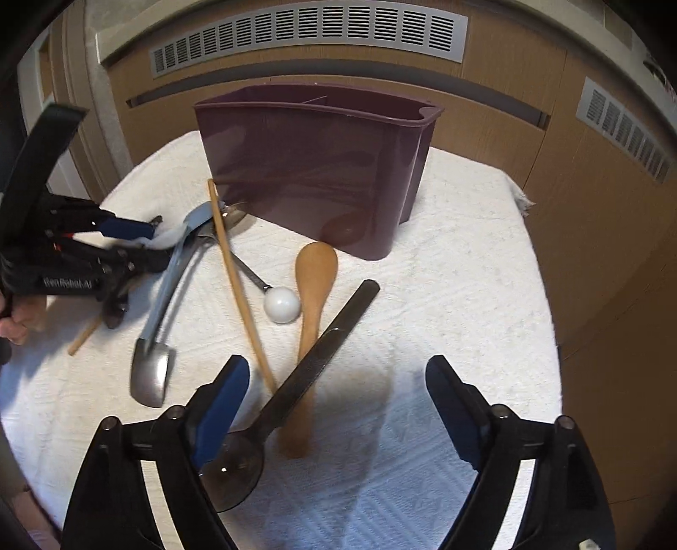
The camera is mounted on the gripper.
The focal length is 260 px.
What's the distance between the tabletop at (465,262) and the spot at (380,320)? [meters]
0.092 m
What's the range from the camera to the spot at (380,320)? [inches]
6.2 in
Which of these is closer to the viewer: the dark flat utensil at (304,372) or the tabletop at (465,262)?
the dark flat utensil
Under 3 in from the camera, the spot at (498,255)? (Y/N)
N
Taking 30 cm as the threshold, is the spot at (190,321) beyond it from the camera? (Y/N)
N
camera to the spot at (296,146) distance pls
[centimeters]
14.0 cm
